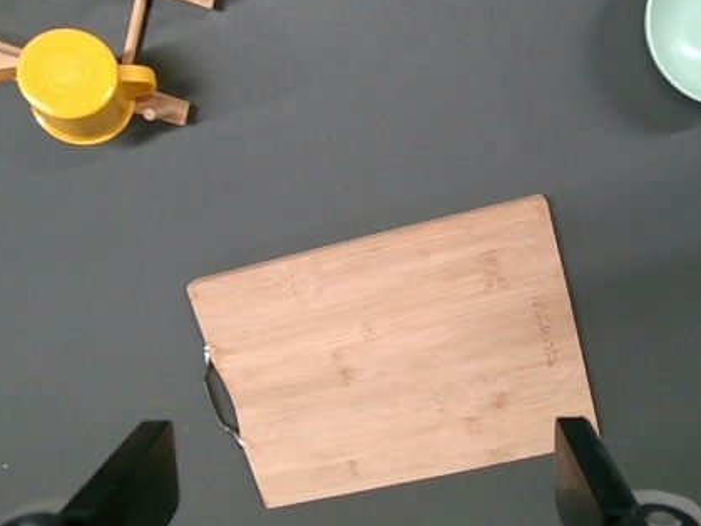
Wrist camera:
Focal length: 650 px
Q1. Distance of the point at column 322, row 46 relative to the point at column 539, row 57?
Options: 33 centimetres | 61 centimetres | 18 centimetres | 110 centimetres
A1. 18 centimetres

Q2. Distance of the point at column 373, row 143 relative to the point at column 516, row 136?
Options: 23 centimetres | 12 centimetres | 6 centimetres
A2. 12 centimetres

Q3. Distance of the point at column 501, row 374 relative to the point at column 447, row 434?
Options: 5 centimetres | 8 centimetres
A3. 8 centimetres

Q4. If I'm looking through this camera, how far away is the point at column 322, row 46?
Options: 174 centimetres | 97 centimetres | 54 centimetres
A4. 54 centimetres

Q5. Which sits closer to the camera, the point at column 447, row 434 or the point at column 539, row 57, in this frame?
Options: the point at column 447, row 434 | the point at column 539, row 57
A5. the point at column 539, row 57

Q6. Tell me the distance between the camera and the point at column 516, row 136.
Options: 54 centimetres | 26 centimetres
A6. 54 centimetres

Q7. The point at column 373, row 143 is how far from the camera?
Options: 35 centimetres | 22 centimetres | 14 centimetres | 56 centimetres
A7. 56 centimetres

